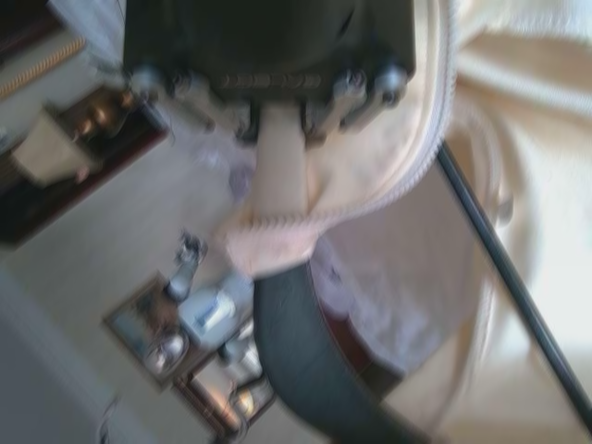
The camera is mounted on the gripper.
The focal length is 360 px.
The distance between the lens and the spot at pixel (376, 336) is 127 cm.
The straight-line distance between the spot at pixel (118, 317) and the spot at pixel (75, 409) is 75 cm.
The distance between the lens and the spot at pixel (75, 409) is 288 cm.
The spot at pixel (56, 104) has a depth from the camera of 209 cm.
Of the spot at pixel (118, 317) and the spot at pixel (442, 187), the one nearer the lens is the spot at pixel (442, 187).
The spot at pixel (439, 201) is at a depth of 41 cm.
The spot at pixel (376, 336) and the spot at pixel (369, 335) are 8 cm apart.
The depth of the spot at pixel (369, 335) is 135 cm.
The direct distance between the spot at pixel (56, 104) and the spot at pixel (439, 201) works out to 239 cm.
